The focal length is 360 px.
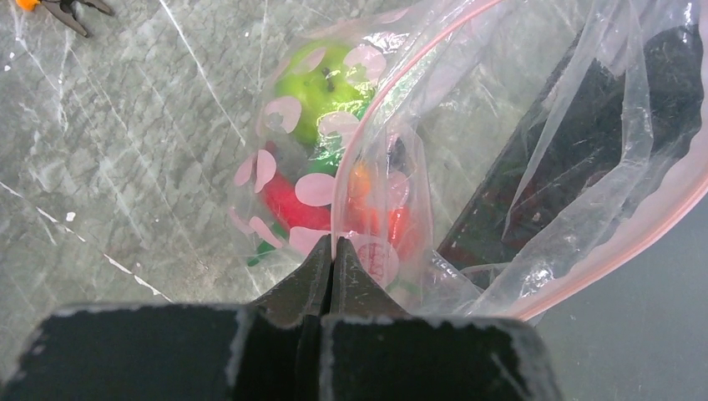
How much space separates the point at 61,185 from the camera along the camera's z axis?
0.270 m

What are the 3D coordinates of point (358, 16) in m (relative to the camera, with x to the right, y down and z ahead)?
(0.005, -0.174, 0.334)

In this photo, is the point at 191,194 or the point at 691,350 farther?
the point at 691,350

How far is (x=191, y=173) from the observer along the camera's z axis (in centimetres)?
29.1

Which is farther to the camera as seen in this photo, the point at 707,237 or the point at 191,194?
the point at 707,237

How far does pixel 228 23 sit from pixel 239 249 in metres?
0.193

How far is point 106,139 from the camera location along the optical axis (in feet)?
0.918

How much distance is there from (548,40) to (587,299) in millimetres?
271

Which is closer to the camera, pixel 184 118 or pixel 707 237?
pixel 184 118

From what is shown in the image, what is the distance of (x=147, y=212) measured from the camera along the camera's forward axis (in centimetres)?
28.1

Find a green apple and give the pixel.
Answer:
[321,83]

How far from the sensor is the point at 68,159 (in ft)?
0.895

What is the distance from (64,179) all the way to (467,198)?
33.6cm

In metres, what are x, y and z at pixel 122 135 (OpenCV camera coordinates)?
(-0.183, -0.053, 0.282)

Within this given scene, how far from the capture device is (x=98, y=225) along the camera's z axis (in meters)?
0.273

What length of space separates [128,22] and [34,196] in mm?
155

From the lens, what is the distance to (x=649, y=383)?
367 mm

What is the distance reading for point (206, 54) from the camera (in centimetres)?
30.2
